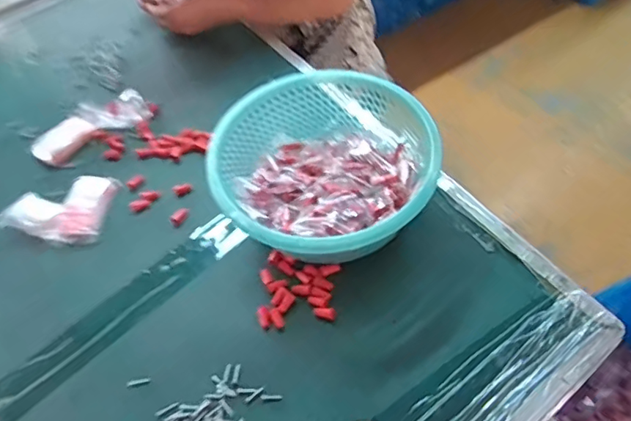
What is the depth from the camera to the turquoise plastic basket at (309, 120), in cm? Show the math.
Edge pixels: (205, 166), (442, 166)
True size parallel to the image plane ≈ 30.4 cm
Size in the image = 442 - 205 = 237 px
Focal length ≈ 530 px
Distance from the camera = focal length * true size / size in the image = 530 * 30.4 / 237 = 68.0 cm
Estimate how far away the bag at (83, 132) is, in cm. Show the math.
Edge pixels: (34, 157), (141, 96)
True size parallel to the image plane ≈ 19.3 cm
Size in the image = sqrt((141 - 34)^2 + (157 - 96)^2) = 123 px
Distance from the camera = focal length * true size / size in the image = 530 * 19.3 / 123 = 83.2 cm
